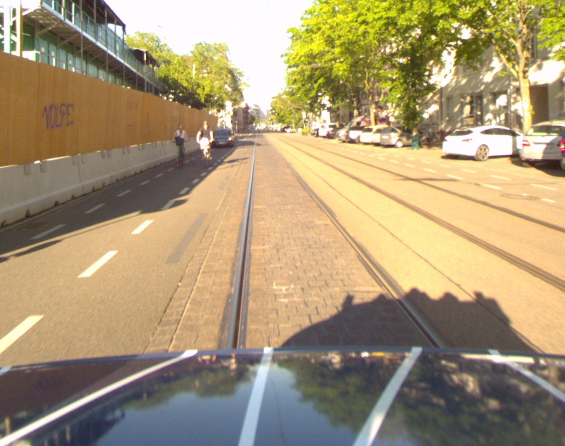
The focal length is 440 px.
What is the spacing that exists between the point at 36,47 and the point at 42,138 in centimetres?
1076

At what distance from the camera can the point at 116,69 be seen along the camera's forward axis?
2830cm

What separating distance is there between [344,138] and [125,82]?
21207mm

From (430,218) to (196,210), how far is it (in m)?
4.58

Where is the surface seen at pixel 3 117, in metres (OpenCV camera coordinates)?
(-4.88, -1.81, 7.27)

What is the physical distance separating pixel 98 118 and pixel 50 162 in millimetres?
2799

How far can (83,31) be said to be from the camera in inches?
884

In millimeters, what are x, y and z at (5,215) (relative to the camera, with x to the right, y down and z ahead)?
(-4805, -155, 7585)

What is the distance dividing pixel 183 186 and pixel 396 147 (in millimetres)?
20423

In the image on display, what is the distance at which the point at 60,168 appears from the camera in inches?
381

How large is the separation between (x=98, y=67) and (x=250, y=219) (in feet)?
74.9

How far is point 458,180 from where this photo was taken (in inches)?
569

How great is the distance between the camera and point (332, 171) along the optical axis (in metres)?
16.8

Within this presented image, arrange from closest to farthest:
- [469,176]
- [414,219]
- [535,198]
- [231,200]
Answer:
[414,219] < [231,200] < [535,198] < [469,176]

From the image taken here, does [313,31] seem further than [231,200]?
Yes

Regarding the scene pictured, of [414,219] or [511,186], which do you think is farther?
[511,186]

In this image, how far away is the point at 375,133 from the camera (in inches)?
1386

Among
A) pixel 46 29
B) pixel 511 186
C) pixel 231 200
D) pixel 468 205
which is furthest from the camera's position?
pixel 46 29

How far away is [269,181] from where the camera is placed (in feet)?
46.5

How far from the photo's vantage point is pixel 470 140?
18.2 m

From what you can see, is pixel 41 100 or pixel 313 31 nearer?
pixel 41 100

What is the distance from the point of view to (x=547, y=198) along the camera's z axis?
36.1 feet

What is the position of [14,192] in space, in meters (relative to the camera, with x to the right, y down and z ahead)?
(-4.87, -0.56, 7.86)
